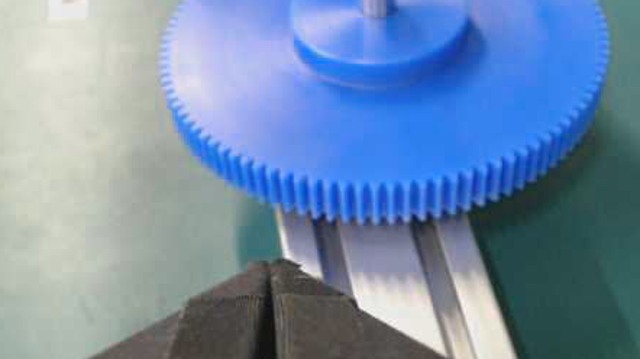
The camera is 9.9 inches above the work surface.
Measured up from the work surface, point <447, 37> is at 2.5 inches.
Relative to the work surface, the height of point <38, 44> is 0.0 inches.
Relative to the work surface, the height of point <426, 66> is 2.3 inches.
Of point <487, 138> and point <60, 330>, point <60, 330> is lower.
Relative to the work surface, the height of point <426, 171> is 2.1 inches.
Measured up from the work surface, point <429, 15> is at 2.5 inches.
